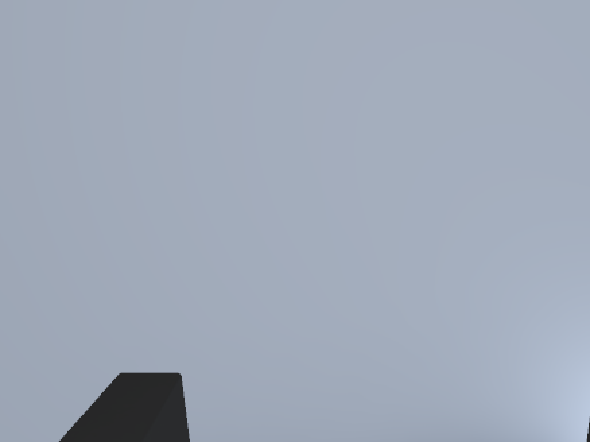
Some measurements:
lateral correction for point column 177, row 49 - Left: 4.0 cm
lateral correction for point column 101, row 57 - Left: 5.4 cm
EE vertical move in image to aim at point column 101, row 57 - Up
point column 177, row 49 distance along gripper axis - 4.7 cm
